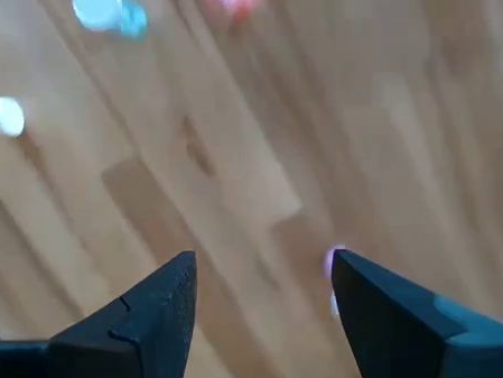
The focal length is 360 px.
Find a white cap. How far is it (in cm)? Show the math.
Location: (6, 108)
Edges: (6, 98), (6, 136)
Span in pixels = 136 − 98 = 38 px
Physical span ≈ 2.9 cm
Distance from the camera = focal length × physical span / span in pixels = 360 × 2.9 / 38 = 27.5 cm
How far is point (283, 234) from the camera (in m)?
0.29
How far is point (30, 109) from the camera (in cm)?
28.1
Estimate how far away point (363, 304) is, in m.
0.09
